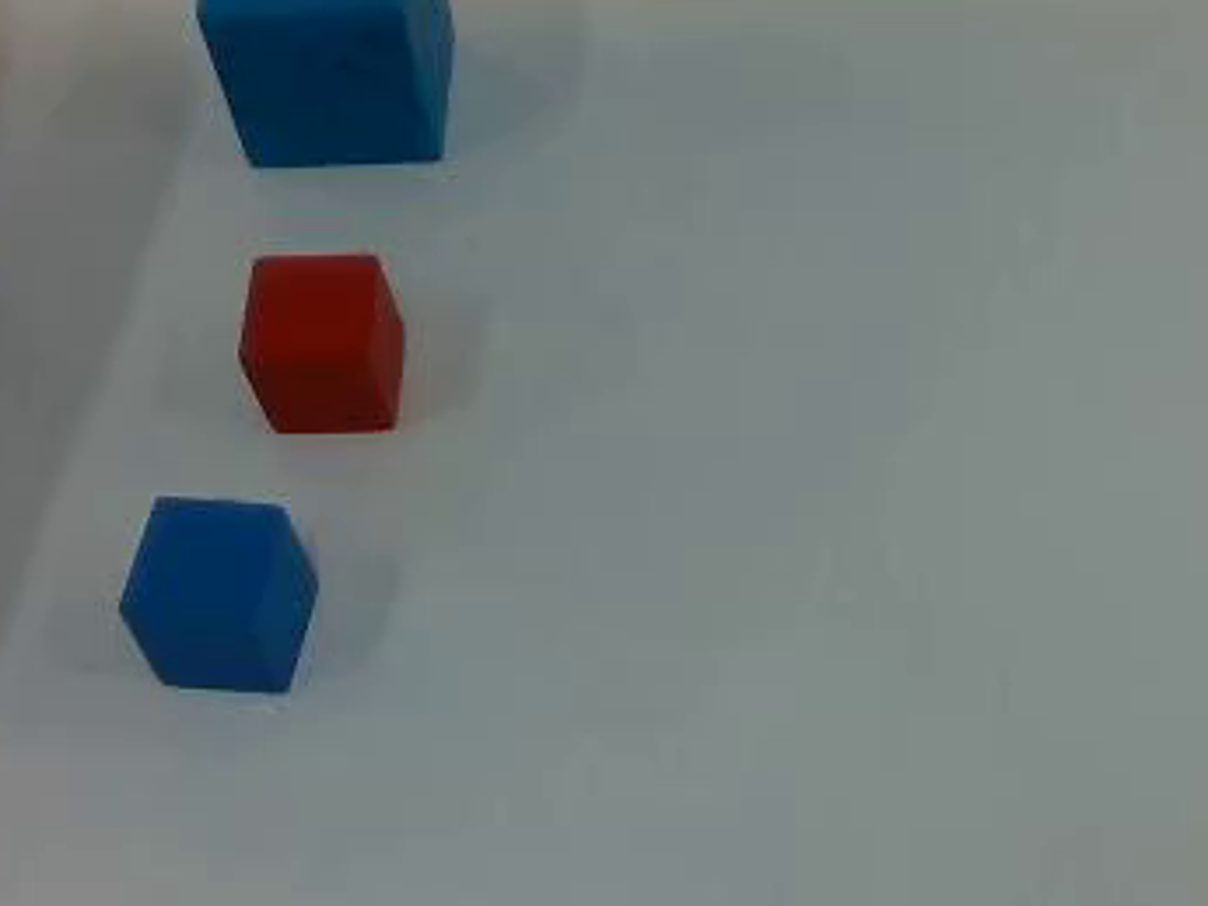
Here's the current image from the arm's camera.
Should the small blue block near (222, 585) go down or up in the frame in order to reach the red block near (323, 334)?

up

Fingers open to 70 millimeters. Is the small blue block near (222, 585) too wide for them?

no

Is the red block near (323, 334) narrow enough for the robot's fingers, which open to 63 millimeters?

yes

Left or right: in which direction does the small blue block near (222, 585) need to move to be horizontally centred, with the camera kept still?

right

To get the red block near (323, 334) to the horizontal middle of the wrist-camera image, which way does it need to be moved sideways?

right

